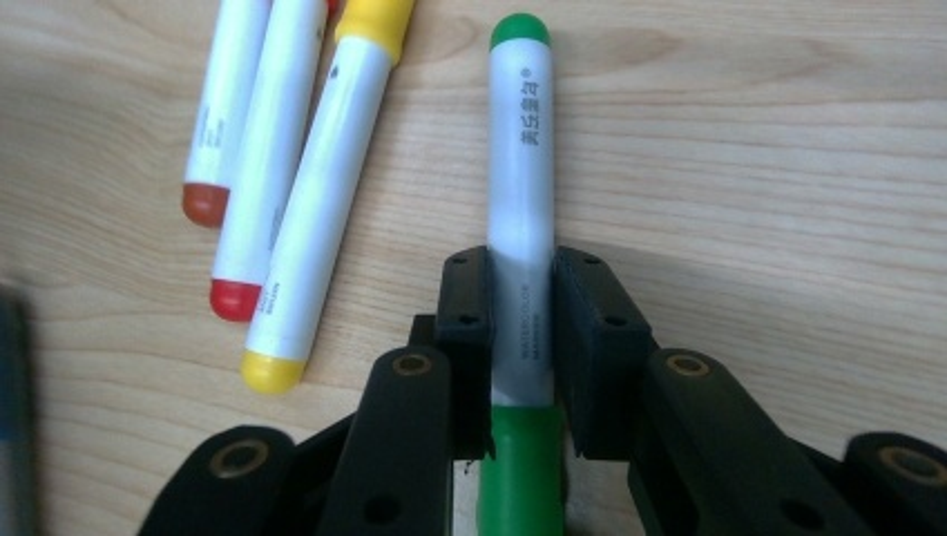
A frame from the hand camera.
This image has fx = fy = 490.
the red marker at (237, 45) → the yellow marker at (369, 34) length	0.039 m
